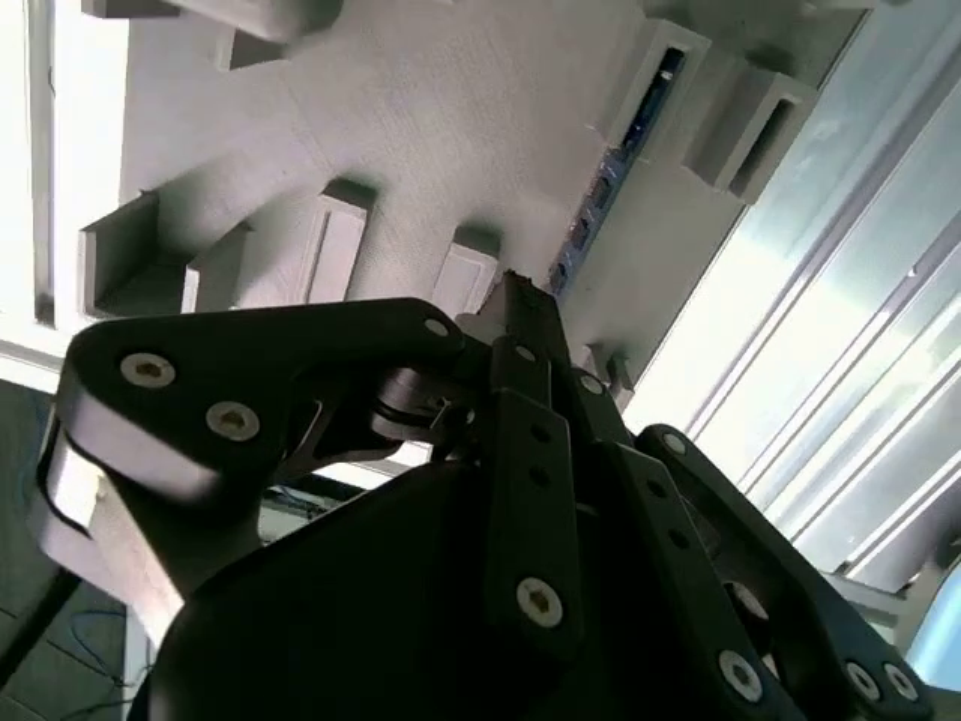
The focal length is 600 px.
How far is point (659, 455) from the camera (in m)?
0.12
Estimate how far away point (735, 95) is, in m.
0.18
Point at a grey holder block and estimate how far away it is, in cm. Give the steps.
Pixel: (335, 236)
Endpoints: (307, 237), (358, 252)
Apparent size = sqrt((358 - 307)^2 + (252 - 237)^2) = 53 px
Real size ≈ 1.8 cm
Depth = focal length * real size / apparent size = 600 * 1.8 / 53 = 20.4 cm
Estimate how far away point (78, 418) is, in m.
0.07
